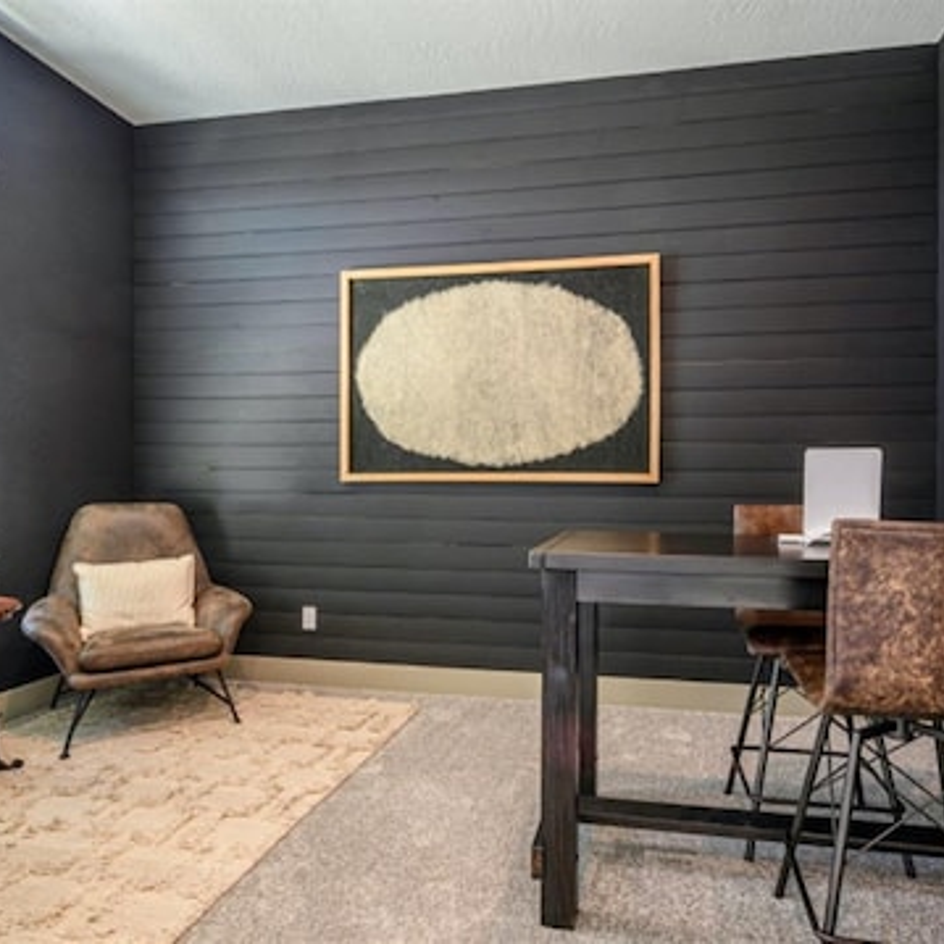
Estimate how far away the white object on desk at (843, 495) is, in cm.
198.7
